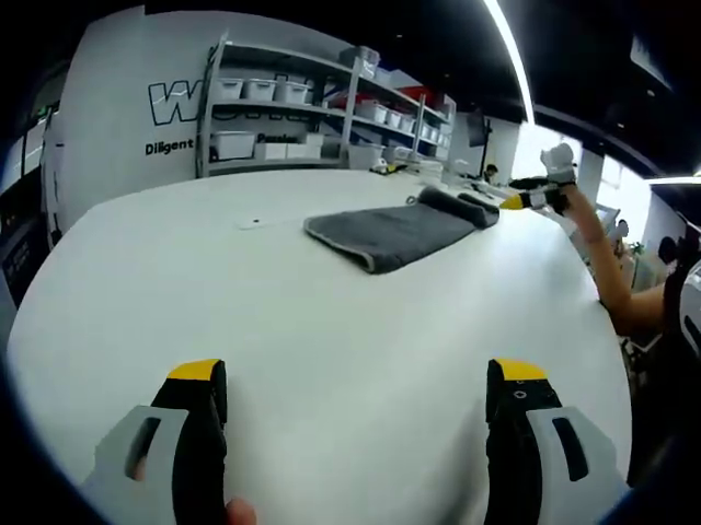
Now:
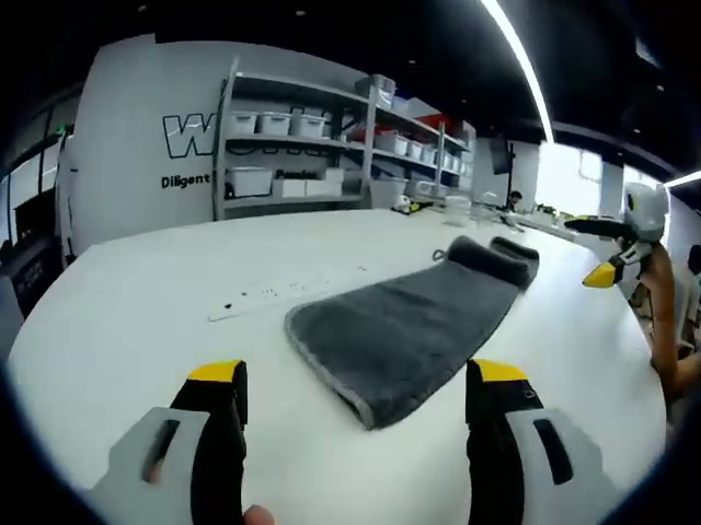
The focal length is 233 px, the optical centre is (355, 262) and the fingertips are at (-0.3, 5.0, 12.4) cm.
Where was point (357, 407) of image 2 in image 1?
[363, 257]
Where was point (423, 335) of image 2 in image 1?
[401, 235]
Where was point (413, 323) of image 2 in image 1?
[393, 229]
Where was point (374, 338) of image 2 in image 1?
[367, 232]
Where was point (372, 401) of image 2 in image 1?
[373, 254]
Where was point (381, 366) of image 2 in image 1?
[373, 244]
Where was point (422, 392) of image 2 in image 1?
[402, 257]
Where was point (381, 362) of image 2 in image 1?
[372, 242]
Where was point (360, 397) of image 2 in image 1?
[364, 251]
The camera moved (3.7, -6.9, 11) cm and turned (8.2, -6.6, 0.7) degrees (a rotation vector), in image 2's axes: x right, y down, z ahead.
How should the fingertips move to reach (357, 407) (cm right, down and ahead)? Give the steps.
Same point in image 1: (363, 257)
Lens distortion: too large to triangulate
Depth ≈ 13.7 cm
Right of the camera ≈ 0.1 cm
Down from the camera ≈ 10.0 cm
From the fingertips = (right, down, depth) - fingertips = (0.1, 10.0, 13.7) - (-0.3, 5.0, 12.4) = (0.4, 5.0, 1.3) cm
Would closing now pinch that exact spot? no
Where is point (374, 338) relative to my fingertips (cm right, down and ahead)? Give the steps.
Same point in image 1: (367, 232)
Lens distortion: small
Corrected for the turn = (367, 232) rotated by (-8.2, 6.6, -0.7) degrees = (394, 265)
Parallax in y = 265 - 338 = -73 px
Pixels from centre = 265 - 262 = 3 px
Depth = (focal length · move down - pixels from centre · move ahead) / parallax = (233 · (-6.9) - 3 · 11) / (-73) = (-1607.7 - 33) / (-73) = -1640.7 / (-73) = 22.5 cm
Right of the camera ≈ 1.9 cm
Down from the camera ≈ 7.7 cm
From the fingertips = (right, down, depth) - fingertips = (1.9, 7.7, 22.5) - (-0.3, 5.0, 12.4) = (2.2, 2.7, 10.1) cm
Would closing now pinch that exact spot? no
